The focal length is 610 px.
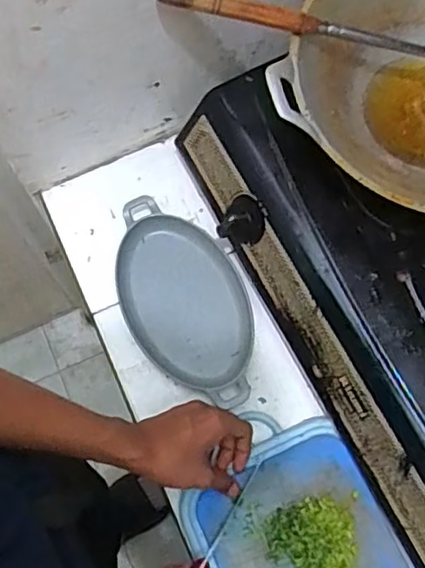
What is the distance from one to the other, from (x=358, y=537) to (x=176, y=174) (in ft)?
1.47

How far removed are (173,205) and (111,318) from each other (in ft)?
0.53

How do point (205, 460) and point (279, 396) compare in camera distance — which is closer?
point (205, 460)

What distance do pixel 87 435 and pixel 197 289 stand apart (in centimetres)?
25.1

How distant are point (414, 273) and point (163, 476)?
0.996 feet

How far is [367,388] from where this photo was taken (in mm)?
594

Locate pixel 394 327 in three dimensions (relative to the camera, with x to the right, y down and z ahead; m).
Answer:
(0.170, 0.040, 0.585)

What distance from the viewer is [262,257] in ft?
2.12

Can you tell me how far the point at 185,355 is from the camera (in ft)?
2.27

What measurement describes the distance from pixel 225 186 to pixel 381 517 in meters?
0.37

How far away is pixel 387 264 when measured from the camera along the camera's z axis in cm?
60.0

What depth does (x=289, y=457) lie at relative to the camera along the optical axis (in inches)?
25.41

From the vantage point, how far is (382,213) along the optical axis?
0.61m

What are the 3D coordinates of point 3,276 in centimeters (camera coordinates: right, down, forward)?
(-38.5, -1.4, 109.7)

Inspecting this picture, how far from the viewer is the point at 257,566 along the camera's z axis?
2.011 feet

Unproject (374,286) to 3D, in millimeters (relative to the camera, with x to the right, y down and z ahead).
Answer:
(156, 1, 598)

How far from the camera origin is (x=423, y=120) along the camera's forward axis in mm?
619

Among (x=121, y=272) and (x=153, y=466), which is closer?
(x=153, y=466)

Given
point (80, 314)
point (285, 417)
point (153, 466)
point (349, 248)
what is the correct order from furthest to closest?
1. point (80, 314)
2. point (285, 417)
3. point (349, 248)
4. point (153, 466)

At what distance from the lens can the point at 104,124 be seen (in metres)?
0.68

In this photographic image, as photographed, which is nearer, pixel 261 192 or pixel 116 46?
pixel 116 46

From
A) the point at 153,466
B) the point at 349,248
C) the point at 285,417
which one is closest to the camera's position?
the point at 153,466

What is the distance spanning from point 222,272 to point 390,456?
26.3 cm
